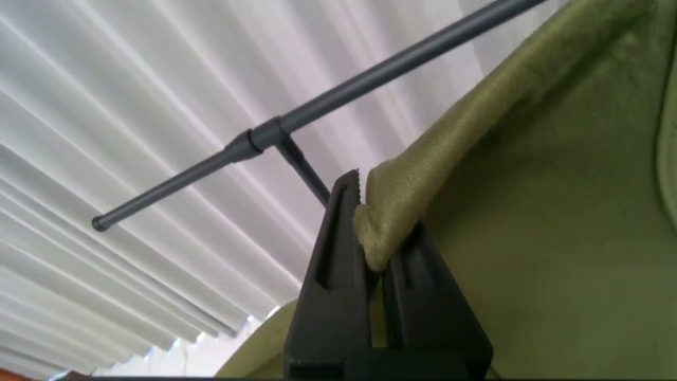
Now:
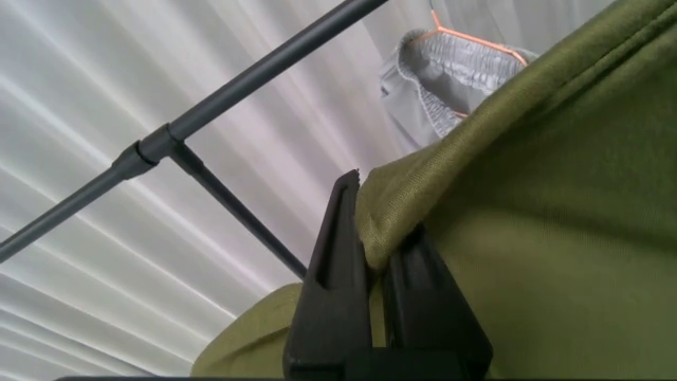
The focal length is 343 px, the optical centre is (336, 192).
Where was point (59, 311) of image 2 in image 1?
[141, 248]
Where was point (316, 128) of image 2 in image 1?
[391, 109]
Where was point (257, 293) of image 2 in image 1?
hidden
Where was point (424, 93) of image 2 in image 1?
hidden
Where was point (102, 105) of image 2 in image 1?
[194, 70]
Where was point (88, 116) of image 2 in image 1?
[181, 80]
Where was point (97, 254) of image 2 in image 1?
[176, 204]
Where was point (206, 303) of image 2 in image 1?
[264, 259]
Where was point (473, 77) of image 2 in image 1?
hidden
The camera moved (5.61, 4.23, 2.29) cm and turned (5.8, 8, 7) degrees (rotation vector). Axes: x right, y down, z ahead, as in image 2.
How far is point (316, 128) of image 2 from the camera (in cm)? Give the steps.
Match in image 1: (391, 109)
Lens distortion: small
Without the rotation = (391, 109) rotated by (-5.8, -8, -7) degrees = (334, 143)
Disparity in x = 334 − 316 = 18 px
Pixels from centre = 334 − 336 = -2 px
Depth = (focal length × move right − pixels from centre × move ahead) ÷ disparity = (343 × 5.61 − (-2) × 2.29) ÷ 18 = (1924.23 − (-4.58)) ÷ 18 = 1928.81 ÷ 18 = 107.2 cm
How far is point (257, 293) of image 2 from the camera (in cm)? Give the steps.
Match in image 1: hidden, so can't triangulate
Estimated depth ≈ 143.3 cm
